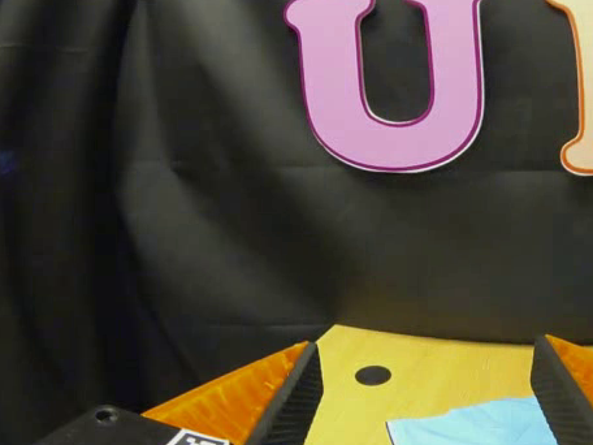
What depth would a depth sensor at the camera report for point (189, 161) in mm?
That's 727 millimetres.
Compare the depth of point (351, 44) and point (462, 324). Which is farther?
Point (462, 324) is the more distant one.
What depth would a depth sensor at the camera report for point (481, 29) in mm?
Its depth is about 415 millimetres.
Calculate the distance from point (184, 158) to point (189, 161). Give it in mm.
I get 15 millimetres.
